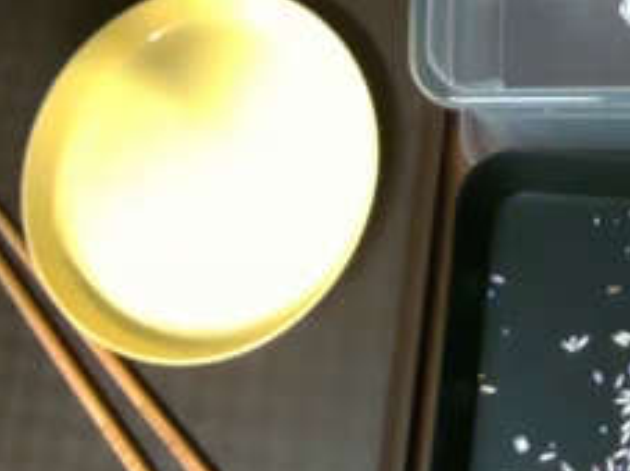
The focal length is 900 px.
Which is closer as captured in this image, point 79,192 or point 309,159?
point 309,159

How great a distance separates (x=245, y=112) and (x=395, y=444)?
173 millimetres

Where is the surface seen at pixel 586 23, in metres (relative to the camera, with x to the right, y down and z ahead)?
(0.124, -0.096, 0.396)

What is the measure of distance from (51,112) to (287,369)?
7.25 inches

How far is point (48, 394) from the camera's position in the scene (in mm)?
455

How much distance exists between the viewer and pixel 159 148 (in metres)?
0.459

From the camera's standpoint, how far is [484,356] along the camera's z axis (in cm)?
39.2

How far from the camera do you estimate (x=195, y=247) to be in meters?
0.444

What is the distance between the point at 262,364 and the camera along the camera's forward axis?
0.422m

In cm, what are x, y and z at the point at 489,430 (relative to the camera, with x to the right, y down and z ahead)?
(7.4, 8.2, 38.7)

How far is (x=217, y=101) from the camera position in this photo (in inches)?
17.82

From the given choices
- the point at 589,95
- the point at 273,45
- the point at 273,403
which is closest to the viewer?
the point at 589,95

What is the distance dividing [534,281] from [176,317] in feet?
0.557

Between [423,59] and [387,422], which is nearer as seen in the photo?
[423,59]

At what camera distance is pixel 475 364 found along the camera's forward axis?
15.45 inches

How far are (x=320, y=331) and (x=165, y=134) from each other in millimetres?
130

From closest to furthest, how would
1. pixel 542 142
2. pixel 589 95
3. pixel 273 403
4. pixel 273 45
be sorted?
pixel 589 95 → pixel 542 142 → pixel 273 403 → pixel 273 45

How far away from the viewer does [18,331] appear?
466mm

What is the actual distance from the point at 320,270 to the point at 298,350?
1.48 inches

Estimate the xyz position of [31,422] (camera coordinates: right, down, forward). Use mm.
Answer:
(-137, 90, 455)

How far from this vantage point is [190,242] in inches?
17.52

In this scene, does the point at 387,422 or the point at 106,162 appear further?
the point at 106,162

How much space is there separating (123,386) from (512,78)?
23.3cm
